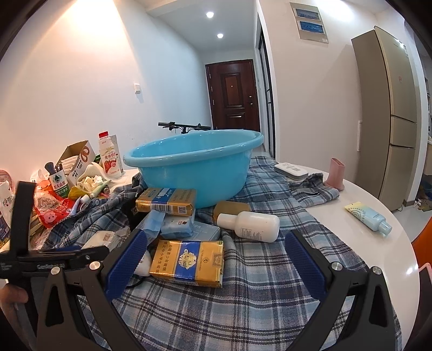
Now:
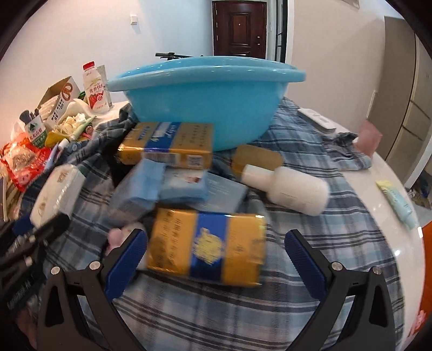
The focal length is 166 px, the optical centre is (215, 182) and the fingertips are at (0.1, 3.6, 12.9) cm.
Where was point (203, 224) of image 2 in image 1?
[186, 247]
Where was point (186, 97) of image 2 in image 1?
[177, 172]
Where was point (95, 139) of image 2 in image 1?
[115, 198]
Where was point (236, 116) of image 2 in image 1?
[212, 181]
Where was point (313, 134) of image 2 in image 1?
[282, 184]
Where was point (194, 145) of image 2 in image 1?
[182, 200]
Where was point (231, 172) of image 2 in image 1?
[212, 220]
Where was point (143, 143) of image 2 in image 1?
[151, 199]
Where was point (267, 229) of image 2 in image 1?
[232, 252]
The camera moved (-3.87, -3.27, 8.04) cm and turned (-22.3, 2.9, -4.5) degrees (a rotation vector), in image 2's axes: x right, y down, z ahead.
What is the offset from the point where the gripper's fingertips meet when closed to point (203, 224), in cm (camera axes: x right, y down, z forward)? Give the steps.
Match in image 1: (186, 247)
Lens distortion: too large to triangulate
Depth by eye ≈ 12.1 cm
Right of the camera = (x - centre x) · depth / focal length = (203 - 215) · 12.1 / 166 = -0.9 cm
Down from the camera = (y - centre y) · depth / focal length = (224 - 182) · 12.1 / 166 = 3.1 cm
Offset = (right, down, depth) - fingertips = (-0.9, 3.1, 12.1) - (0.1, 3.6, 12.9) = (-1.0, -0.5, -0.8) cm
Between the fingers? yes
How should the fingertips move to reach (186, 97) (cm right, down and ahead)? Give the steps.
Match in image 1: (177, 172)
Lens distortion: too large to triangulate
Depth by eye ≈ 13.7 cm
Right of the camera ≈ -2.7 cm
Down from the camera ≈ -7.8 cm
Offset = (right, down, depth) - fingertips = (-2.7, -7.8, 13.7) - (0.1, 3.6, 12.9) = (-2.8, -11.4, 0.8) cm
Between the fingers? no
